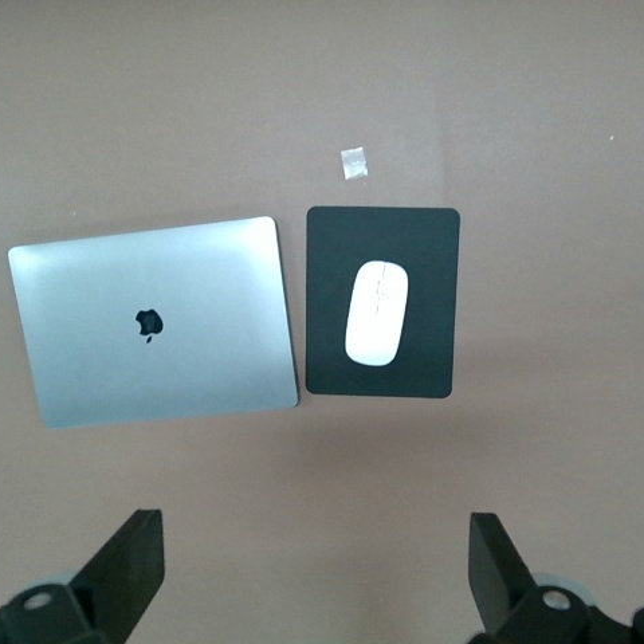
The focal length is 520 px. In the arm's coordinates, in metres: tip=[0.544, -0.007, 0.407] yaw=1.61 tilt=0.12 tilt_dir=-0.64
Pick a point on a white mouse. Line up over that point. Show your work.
White mouse: at (379, 311)
Going straight down, the gripper lands at: (368, 317)
Gap right in the image: about 0.012 m
Gap up in the image: about 0.007 m
Image right, in the arm's axes = (cos(yaw), sin(yaw)) = (cos(1.61), sin(1.61)) = (-0.039, 0.999)
Image up, in the arm's axes = (-sin(yaw), cos(yaw)) = (-0.999, -0.039)
Move = gap right * image right + gap up * image up = 0.012 * (-0.039, 0.999) + 0.007 * (-0.999, -0.039) = (-0.007, 0.012) m
Goal = tip + move = (0.544, -0.007) + (-0.007, 0.012) = (0.537, 0.005) m
Length of the move = sqrt((-0.007)^2 + 0.012^2) = 0.014 m
Lined up already (within 0.02 m)? 0.014 < 0.02, so yes
